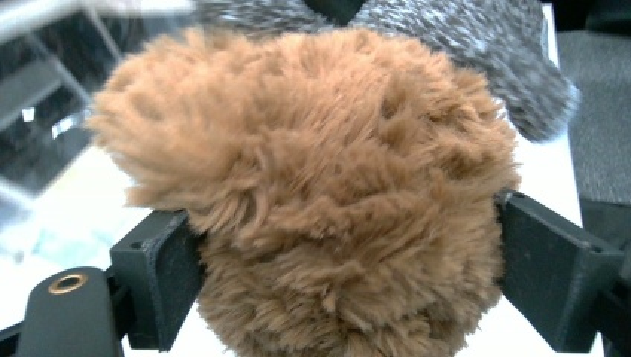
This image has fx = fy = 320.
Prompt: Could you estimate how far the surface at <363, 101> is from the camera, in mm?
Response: 72 millimetres

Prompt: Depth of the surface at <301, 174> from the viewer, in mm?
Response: 71 millimetres

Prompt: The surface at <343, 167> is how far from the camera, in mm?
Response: 70 millimetres

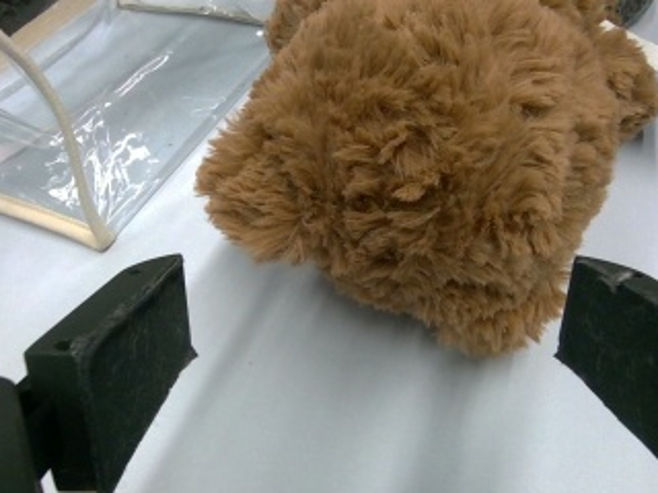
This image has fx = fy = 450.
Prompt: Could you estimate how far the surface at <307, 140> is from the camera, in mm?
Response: 140 millimetres

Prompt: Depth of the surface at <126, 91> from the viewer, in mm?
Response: 341 millimetres

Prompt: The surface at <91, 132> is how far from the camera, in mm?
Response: 316 millimetres

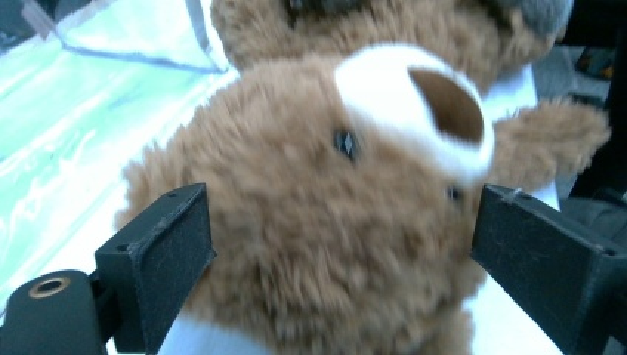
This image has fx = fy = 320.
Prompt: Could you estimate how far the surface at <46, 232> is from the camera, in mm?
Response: 207 millimetres

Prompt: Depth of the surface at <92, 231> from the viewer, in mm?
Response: 206 millimetres

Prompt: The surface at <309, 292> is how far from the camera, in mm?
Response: 88 millimetres

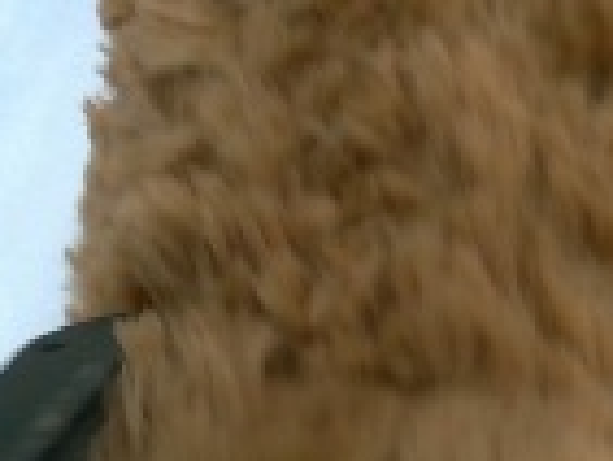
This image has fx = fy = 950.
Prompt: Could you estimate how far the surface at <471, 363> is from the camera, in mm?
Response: 81 millimetres

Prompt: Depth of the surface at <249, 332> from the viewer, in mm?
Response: 87 millimetres

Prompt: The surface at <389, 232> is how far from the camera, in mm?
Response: 88 millimetres

